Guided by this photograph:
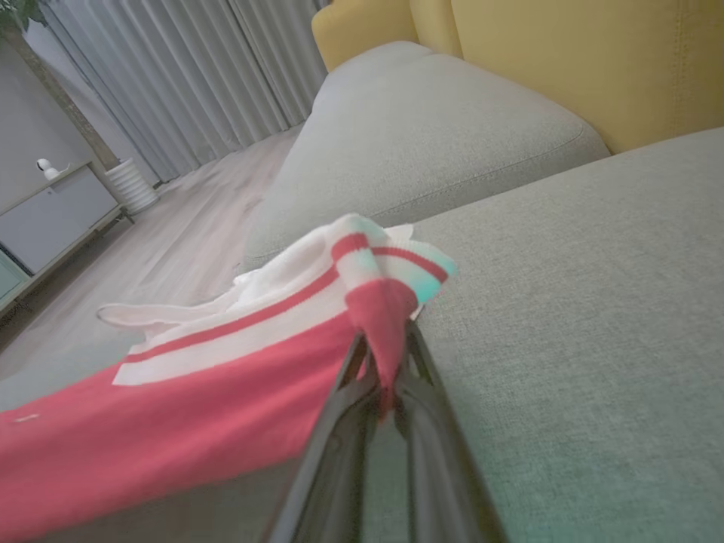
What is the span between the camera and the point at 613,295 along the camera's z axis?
191 millimetres

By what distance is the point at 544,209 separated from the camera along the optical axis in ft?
0.956

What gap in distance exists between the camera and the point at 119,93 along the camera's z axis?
3.387 metres

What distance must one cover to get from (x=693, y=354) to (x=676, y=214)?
11.9cm

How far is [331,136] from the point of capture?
0.834m

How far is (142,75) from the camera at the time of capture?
3.309m

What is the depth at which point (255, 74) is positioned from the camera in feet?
10.848

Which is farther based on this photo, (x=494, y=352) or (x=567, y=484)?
(x=494, y=352)

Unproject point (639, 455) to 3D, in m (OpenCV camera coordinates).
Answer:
(0.105, 0.070, 0.128)

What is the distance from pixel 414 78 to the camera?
3.200 ft

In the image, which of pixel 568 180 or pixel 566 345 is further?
pixel 568 180

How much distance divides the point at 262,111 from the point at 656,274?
3.710 m

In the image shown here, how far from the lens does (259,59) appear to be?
3244mm

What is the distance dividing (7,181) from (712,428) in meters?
3.243

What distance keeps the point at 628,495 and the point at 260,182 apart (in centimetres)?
240.3

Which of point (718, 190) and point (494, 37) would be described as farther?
point (494, 37)

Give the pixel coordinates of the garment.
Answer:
(218,378)

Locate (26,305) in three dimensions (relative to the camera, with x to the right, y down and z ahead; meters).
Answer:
(-1.975, 0.203, 2.232)
